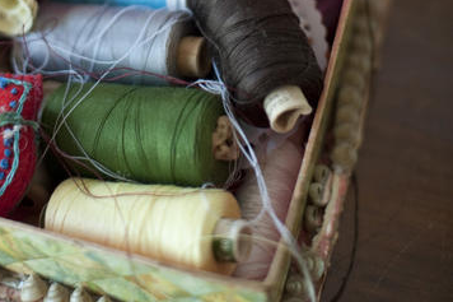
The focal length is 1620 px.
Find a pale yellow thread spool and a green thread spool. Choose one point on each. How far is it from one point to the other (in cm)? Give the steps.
Pale yellow thread spool: at (154, 221), depth ≈ 45.9 cm
Green thread spool: at (140, 134), depth ≈ 47.8 cm
Offset across the image ≈ 2.3 cm
Depth offset = 47.8 - 45.9 = 1.9 cm
Straight-line distance = √(offset across the image² + depth offset²) = √(2.3² + 1.9²) = 3.0 cm
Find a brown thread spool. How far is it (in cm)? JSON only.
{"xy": [255, 36], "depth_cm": 48.8}
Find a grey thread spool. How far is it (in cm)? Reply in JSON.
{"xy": [112, 43], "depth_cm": 51.1}
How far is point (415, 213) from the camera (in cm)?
50.1
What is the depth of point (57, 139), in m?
0.491
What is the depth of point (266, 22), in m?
0.491
